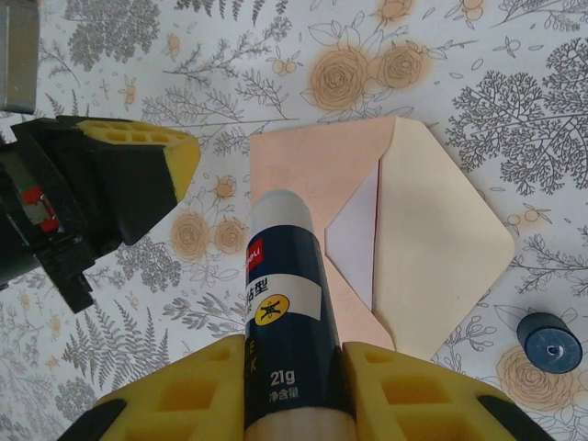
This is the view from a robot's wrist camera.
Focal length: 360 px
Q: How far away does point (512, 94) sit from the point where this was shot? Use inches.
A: roughly 8.0 in
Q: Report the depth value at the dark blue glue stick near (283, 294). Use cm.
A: roughly 9.2 cm
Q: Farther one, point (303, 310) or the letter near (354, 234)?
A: the letter near (354, 234)
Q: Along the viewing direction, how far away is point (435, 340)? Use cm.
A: roughly 22.5 cm
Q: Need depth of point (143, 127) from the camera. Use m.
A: roughly 0.209 m
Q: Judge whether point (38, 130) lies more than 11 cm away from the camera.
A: yes
